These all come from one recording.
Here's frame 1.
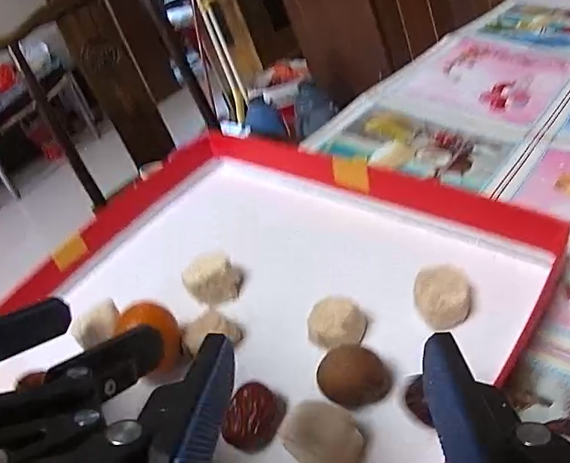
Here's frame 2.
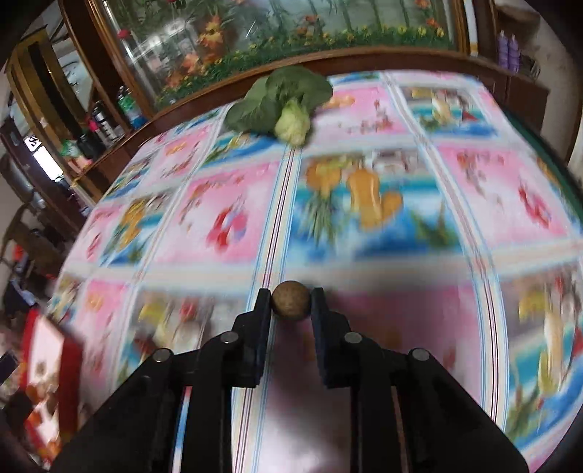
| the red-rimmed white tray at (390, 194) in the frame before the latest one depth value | 230 mm. |
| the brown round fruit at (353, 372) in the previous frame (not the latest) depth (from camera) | 155 mm. |
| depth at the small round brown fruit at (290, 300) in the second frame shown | 106 mm. |
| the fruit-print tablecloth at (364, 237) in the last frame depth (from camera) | 141 mm. |
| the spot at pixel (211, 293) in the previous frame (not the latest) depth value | 221 mm. |
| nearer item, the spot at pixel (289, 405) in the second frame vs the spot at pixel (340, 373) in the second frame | The spot at pixel (340, 373) in the second frame. |
